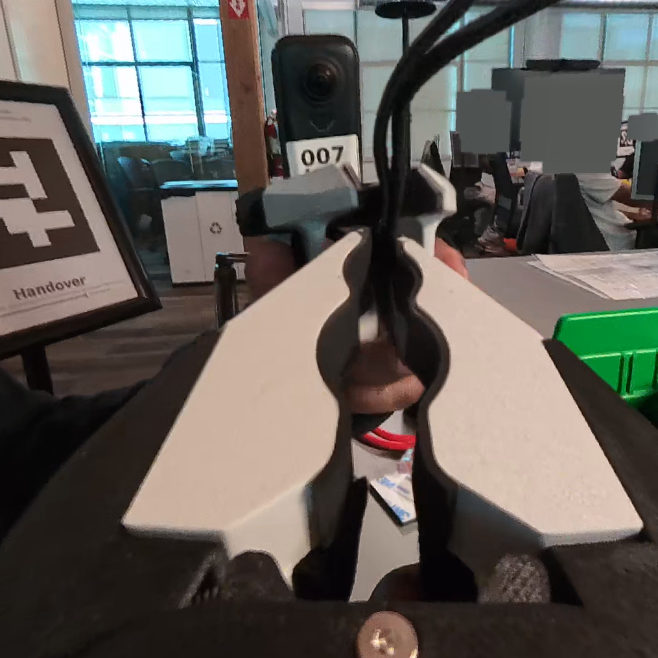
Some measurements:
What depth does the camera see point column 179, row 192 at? 158.6 inches
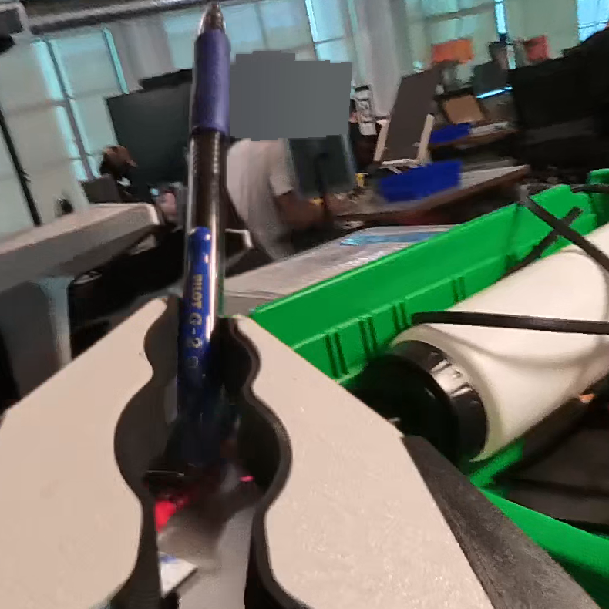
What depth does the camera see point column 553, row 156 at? 162.4 inches
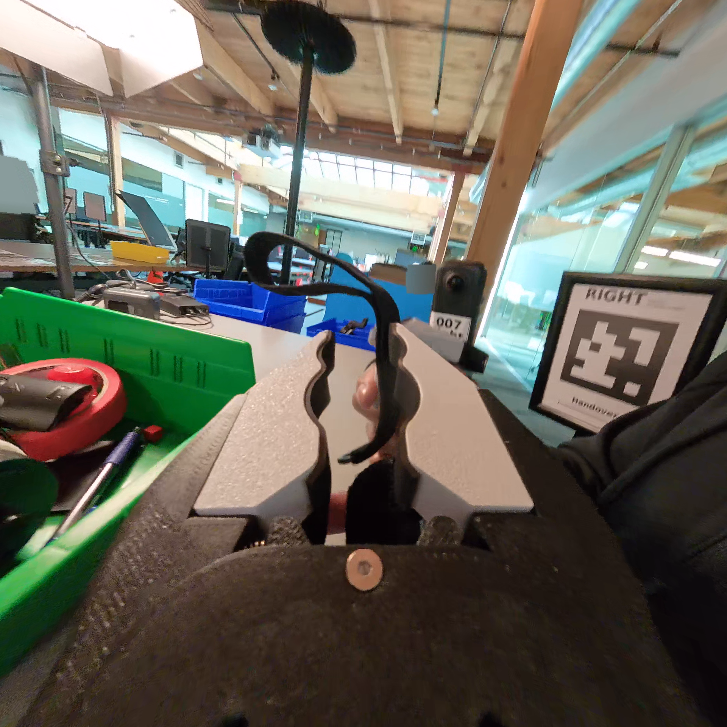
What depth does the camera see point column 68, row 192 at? 138.9 inches
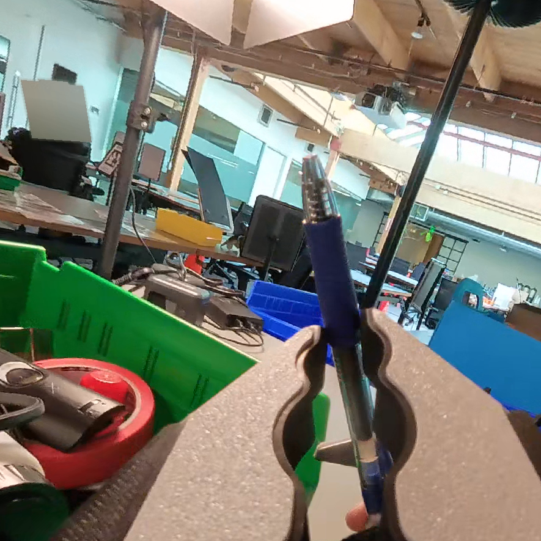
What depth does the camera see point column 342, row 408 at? 22.8 inches
